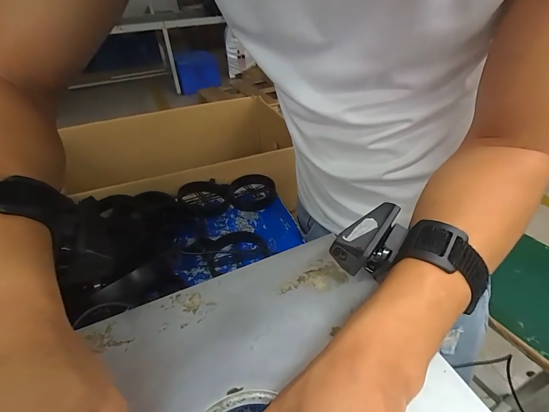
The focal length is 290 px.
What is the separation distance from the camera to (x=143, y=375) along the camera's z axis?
20.5 cm

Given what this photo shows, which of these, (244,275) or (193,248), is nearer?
(244,275)

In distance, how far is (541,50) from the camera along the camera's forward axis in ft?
0.597

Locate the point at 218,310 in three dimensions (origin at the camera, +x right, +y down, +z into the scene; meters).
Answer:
(-0.047, 0.088, 0.242)

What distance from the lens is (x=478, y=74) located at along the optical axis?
0.858ft

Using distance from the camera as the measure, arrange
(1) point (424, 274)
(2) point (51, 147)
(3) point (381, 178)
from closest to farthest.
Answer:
(1) point (424, 274)
(2) point (51, 147)
(3) point (381, 178)

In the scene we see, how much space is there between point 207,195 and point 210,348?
0.424m

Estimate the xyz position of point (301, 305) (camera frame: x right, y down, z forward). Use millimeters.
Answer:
(23, 84, 243)

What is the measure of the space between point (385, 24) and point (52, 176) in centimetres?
29.4

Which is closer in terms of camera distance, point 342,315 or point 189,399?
point 189,399

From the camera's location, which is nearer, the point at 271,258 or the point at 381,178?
the point at 271,258

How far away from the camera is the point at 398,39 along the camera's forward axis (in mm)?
213

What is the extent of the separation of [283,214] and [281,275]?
1.055 ft

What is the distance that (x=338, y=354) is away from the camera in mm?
160

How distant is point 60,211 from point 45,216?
0.71 inches

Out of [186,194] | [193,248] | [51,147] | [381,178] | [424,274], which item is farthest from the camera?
[186,194]

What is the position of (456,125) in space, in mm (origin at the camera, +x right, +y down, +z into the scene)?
(187, -83, 295)

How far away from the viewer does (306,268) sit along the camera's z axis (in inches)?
10.66

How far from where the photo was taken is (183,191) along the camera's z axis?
60.5cm

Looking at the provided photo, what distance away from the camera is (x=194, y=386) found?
0.200 m

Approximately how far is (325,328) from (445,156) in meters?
0.225

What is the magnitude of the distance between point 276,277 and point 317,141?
178 millimetres

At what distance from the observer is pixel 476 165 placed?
8.85 inches
